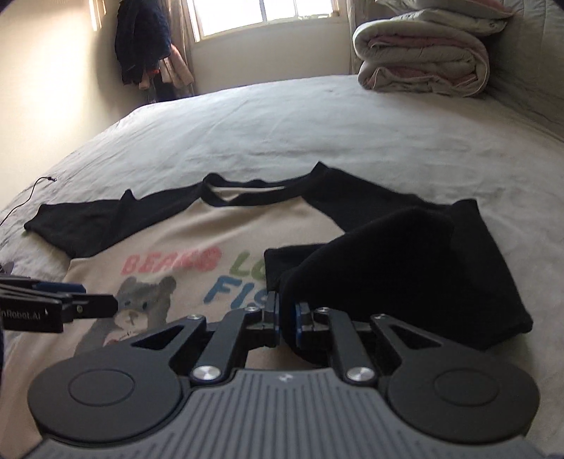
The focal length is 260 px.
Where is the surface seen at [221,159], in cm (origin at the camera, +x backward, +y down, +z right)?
(-42.0, -12.5, -10.4)

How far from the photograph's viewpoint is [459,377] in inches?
1.87

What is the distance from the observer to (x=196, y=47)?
2.003 meters

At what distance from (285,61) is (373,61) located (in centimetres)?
166.5

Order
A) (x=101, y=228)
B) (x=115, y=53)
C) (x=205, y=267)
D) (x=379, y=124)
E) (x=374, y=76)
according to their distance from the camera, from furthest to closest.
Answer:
(x=115, y=53) → (x=374, y=76) → (x=379, y=124) → (x=101, y=228) → (x=205, y=267)

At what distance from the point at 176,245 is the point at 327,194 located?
0.539 feet

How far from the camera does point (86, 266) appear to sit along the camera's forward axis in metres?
0.233

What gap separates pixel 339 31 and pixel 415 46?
1.611 meters

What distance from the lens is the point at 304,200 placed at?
0.896 feet

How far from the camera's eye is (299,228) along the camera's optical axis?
0.240 m

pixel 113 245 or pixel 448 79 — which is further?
pixel 448 79

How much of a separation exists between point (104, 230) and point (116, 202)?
82 mm

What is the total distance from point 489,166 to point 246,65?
242.5 centimetres

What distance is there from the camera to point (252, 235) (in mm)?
240

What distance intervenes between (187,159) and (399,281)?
42.3 centimetres

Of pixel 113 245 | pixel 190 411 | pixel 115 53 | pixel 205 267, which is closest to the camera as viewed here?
pixel 190 411

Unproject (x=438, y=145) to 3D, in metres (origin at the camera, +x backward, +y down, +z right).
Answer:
(-0.353, -0.142, 0.249)

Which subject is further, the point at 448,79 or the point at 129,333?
the point at 448,79

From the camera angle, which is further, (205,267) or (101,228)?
(101,228)

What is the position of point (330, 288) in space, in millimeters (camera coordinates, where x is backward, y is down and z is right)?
(-135, 29, 25)

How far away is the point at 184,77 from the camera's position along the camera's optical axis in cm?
206.3

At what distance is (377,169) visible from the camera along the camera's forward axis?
1.037 feet

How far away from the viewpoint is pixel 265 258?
8.27 inches
